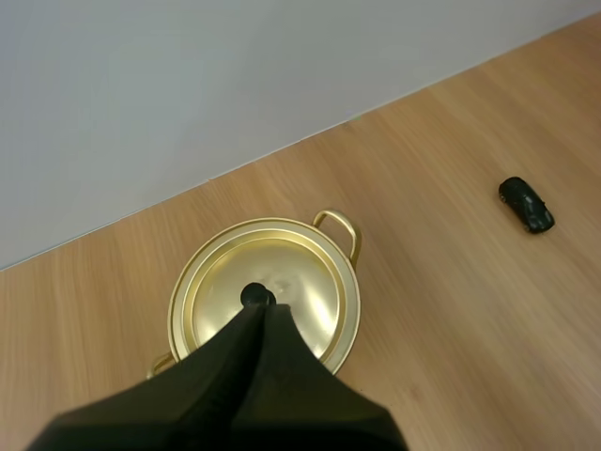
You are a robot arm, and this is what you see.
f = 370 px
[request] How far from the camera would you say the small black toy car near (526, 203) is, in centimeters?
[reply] 38.2 cm
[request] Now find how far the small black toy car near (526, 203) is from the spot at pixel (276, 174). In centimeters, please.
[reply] 28.4 cm
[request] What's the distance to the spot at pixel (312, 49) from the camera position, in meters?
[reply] 0.376 m
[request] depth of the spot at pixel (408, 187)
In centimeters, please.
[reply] 43.2 cm
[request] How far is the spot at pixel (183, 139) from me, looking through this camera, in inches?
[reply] 15.7 in
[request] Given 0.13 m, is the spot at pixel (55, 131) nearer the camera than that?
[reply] no
